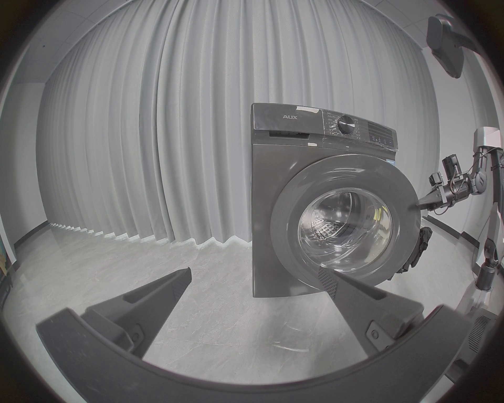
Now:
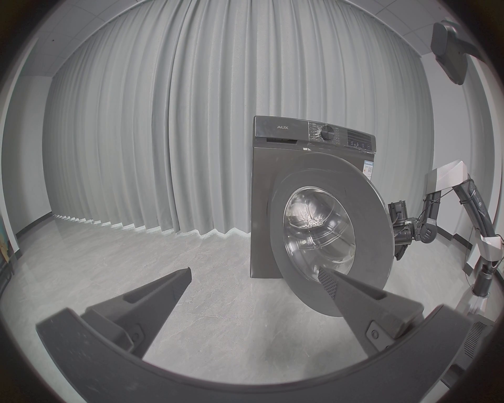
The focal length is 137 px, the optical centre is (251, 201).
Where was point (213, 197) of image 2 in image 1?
[209, 203]
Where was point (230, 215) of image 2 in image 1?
[228, 222]
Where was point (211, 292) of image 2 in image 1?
[209, 315]
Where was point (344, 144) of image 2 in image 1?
[365, 139]
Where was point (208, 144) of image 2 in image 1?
[201, 144]
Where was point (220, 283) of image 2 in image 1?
[219, 304]
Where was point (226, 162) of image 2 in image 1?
[222, 164]
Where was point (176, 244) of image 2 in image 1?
[171, 256]
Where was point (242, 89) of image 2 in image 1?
[238, 80]
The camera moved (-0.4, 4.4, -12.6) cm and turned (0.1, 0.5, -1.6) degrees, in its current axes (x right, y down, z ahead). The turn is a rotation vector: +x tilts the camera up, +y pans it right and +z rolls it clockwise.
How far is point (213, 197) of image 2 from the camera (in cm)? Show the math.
Match in image 1: (209, 203)
Lens distortion: small
Without the rotation = (209, 203) rotated by (-0.1, -0.5, 1.6) degrees = (208, 202)
Shift in x = 208 - 213 = -5 px, too small to triangulate
Depth by eye ~ 112.2 cm
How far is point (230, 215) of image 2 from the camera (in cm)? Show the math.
Match in image 1: (228, 222)
Lens distortion: small
Without the rotation = (228, 222) rotated by (-0.1, -0.5, 1.6) degrees = (226, 222)
Shift in y = 222 - 215 = 7 px, too small to triangulate
Depth by eye ~ 119.9 cm
